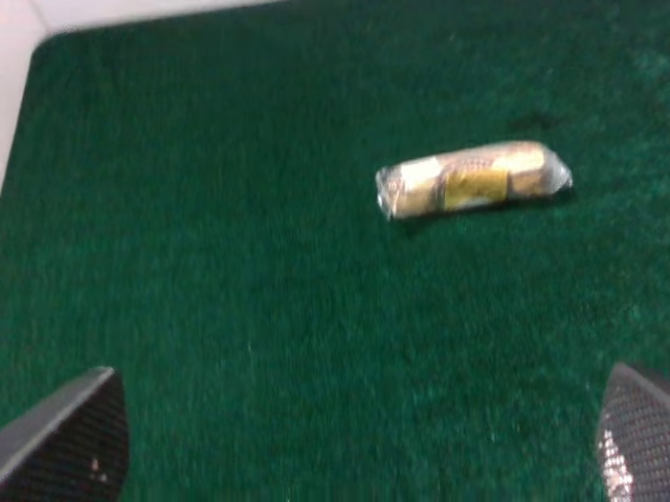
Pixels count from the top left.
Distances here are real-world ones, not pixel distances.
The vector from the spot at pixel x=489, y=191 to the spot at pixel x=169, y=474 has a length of 271 mm.
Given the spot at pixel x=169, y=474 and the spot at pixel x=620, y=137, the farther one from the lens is the spot at pixel x=620, y=137.
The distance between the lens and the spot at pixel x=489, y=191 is 440 mm.
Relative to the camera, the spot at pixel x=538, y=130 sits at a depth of 496 mm.
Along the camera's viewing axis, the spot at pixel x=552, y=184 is 443 mm out.
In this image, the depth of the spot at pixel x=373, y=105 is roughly 530 mm.
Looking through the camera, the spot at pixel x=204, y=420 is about 359 mm away.
